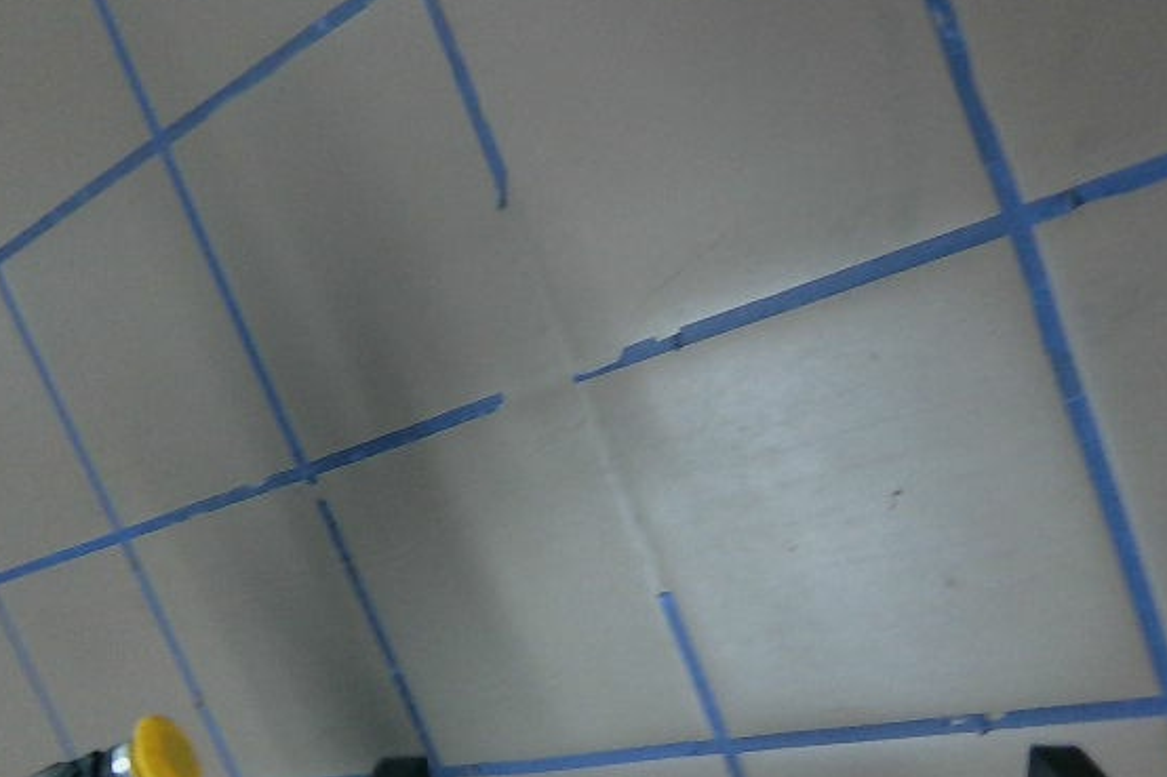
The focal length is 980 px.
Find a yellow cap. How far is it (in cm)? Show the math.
Location: (167, 769)
Edge pixels: (131, 762), (196, 762)
Size in the image = 196 - 131 = 65 px
Physical size: about 3.6 cm
Distance = focal length * physical size / size in the image = 980 * 3.6 / 65 = 54.3 cm
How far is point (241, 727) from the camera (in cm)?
81.2
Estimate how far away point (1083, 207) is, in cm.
42.1
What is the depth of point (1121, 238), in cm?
41.9
